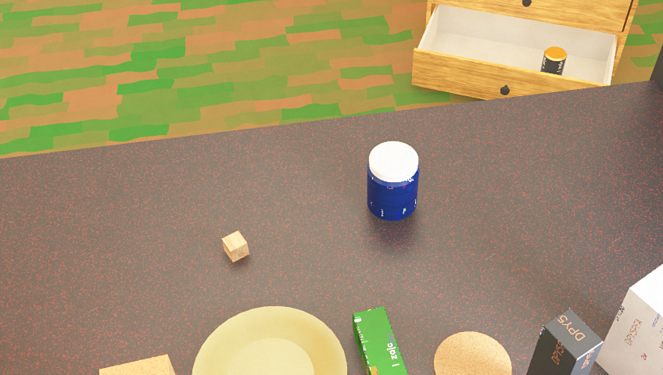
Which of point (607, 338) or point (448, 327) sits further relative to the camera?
point (448, 327)

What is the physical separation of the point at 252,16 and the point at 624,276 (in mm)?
1875

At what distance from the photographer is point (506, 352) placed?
971 millimetres

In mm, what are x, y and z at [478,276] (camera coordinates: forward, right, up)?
(1054, 204, -124)

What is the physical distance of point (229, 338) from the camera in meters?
0.989

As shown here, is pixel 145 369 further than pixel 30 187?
No

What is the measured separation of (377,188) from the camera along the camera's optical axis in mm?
1074

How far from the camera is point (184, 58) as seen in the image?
8.181 feet

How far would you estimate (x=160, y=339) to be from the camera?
1.004 metres

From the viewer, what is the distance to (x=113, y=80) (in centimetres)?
243.5

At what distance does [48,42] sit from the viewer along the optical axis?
257.5 cm

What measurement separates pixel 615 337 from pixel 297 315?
398mm

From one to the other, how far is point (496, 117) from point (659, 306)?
0.511m

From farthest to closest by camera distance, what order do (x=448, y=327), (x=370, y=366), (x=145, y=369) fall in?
(x=448, y=327)
(x=370, y=366)
(x=145, y=369)

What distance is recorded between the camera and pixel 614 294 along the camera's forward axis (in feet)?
3.372

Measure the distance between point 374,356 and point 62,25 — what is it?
211.8 cm

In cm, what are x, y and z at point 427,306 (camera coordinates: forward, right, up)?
(102.4, 13.0, -16.1)
